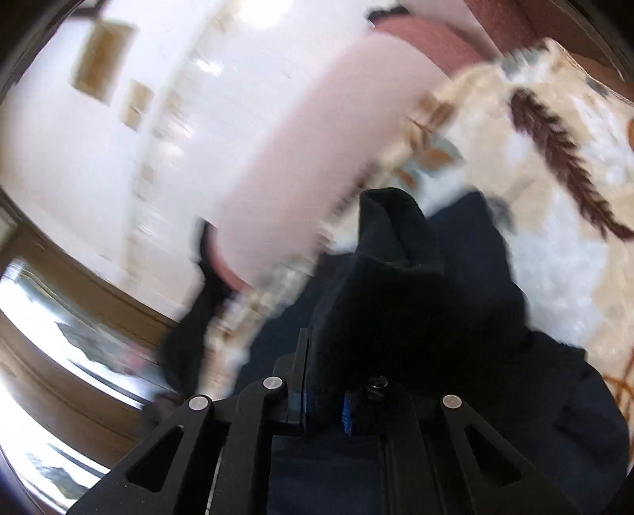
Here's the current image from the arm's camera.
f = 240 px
[INFO] distance from camera to the point at x=393, y=173 (centimetres): 29.7
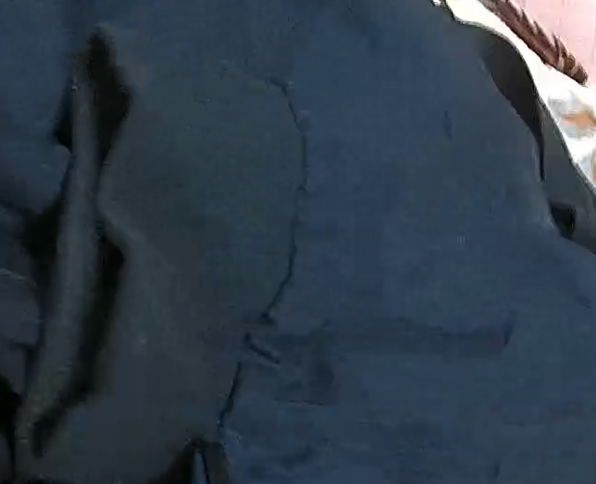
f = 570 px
[INFO] distance from camera to the point at x=101, y=80 (centimetres): 11.7
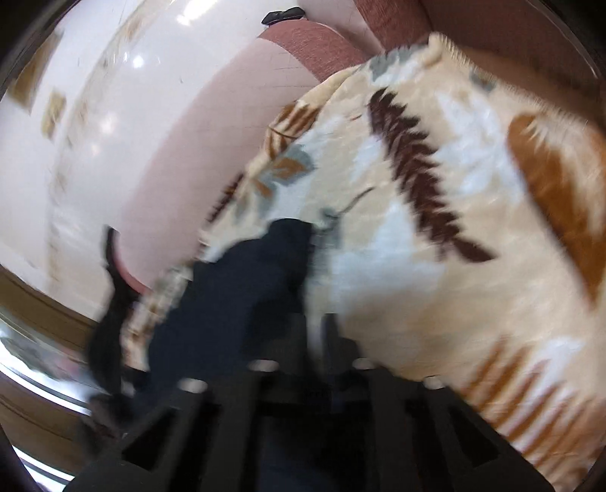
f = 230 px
[INFO] distance from camera to the point at x=385, y=353 (centimetres): 12.0
